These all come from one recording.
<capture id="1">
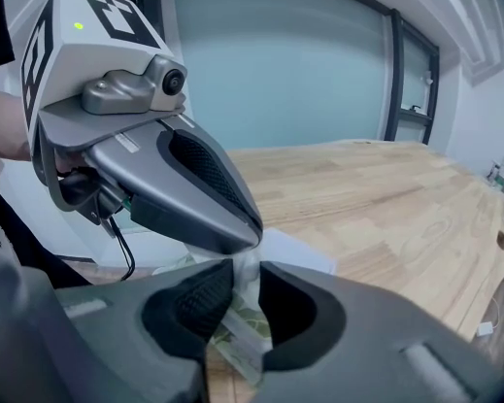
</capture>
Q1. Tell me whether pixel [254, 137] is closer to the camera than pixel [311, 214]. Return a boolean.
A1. False

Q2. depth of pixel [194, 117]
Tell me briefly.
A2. Depth: 78.0cm.

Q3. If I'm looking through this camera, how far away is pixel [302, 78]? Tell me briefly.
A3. Looks like 73.0cm.

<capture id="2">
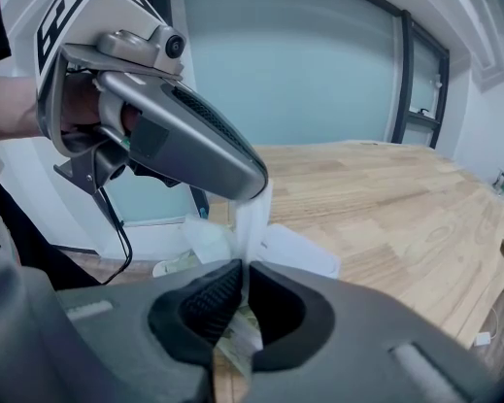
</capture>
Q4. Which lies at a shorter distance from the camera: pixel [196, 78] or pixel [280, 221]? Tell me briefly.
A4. It's pixel [280, 221].

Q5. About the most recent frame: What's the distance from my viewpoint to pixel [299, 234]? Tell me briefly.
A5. Somewhere near 22.2cm.

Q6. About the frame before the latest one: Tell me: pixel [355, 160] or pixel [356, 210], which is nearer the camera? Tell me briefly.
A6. The closer one is pixel [356, 210].

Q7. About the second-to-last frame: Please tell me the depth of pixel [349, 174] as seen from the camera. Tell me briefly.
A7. Around 37.2cm.

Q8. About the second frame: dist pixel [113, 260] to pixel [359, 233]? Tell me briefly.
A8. Estimated: 161.3cm.

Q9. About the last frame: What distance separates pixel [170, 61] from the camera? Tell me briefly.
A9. It's about 7.0cm away.

